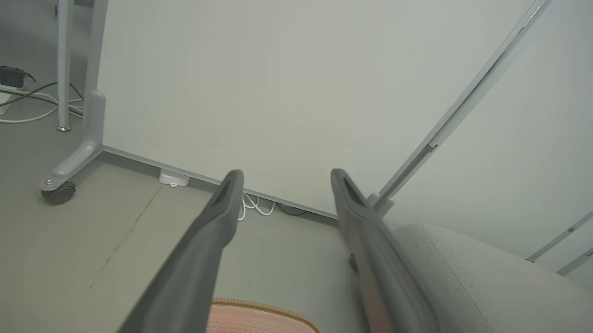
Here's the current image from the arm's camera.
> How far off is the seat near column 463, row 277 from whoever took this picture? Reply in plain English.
The camera sees the seat near column 463, row 277 at a depth of 47.5cm.
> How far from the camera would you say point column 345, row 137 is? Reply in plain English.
The distance from the camera to point column 345, row 137 is 74.0cm.
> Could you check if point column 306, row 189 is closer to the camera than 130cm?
yes
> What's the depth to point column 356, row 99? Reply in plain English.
Point column 356, row 99 has a depth from the camera of 67.6cm.
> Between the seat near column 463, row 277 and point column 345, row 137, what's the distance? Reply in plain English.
The segment joining the seat near column 463, row 277 and point column 345, row 137 has a length of 46.7cm.
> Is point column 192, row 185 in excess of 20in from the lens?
yes
